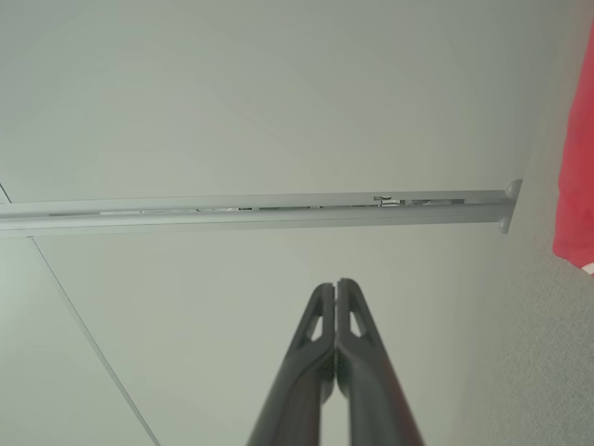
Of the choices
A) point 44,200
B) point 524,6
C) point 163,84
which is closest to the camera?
point 524,6

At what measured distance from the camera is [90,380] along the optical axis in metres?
1.065

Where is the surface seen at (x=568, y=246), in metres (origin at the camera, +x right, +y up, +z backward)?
(0.181, -0.015, -0.223)

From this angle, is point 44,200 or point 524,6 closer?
point 524,6

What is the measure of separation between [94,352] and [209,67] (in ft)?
2.692

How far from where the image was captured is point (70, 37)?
0.620 meters

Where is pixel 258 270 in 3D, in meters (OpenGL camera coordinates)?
(-0.087, -0.108, -0.815)

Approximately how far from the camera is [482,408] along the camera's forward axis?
405 mm

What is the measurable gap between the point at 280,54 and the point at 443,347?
753mm

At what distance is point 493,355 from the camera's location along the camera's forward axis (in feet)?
1.252

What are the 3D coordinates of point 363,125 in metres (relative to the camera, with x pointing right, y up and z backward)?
(0.114, 0.167, -0.633)

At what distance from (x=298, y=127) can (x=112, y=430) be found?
1208 millimetres

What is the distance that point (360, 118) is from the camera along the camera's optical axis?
62.9cm

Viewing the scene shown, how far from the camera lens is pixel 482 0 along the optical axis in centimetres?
51.2

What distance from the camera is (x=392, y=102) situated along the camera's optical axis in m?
0.605

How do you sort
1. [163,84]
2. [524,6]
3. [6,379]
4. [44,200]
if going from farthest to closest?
[6,379] → [44,200] → [163,84] → [524,6]

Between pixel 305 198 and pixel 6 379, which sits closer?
pixel 305 198

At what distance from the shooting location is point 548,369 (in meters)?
0.276

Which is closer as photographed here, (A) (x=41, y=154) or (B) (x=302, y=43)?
(B) (x=302, y=43)

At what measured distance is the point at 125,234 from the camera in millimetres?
801

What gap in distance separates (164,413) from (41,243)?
663mm

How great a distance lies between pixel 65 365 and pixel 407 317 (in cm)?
95.8

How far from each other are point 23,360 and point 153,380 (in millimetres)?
358
